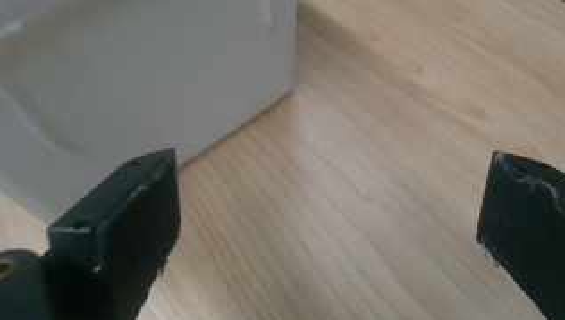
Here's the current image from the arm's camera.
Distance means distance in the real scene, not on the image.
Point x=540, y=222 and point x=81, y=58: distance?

14.0 centimeters

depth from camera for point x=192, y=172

21.9 centimeters

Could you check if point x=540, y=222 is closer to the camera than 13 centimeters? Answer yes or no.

yes

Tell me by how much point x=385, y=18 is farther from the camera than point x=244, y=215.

8.2 centimeters

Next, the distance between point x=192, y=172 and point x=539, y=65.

23.4 centimeters

